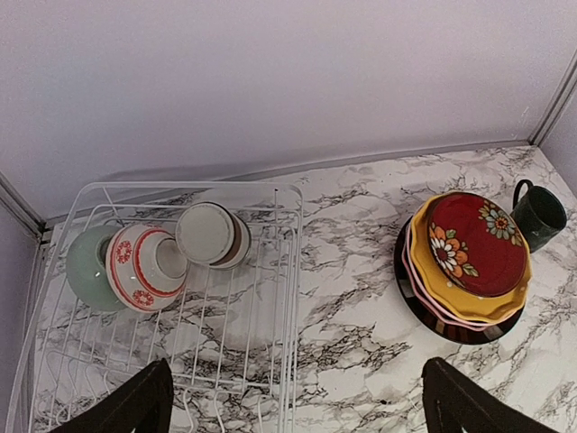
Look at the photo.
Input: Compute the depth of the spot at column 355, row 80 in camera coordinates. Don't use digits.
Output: four hundred twenty-four millimetres
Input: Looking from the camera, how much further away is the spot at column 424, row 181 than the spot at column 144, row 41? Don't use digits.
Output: two hundred six millimetres
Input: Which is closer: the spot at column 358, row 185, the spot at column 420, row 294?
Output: the spot at column 420, row 294
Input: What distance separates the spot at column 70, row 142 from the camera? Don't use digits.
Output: three hundred seventy-seven millimetres
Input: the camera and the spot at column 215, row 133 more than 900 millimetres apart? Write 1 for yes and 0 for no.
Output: 0
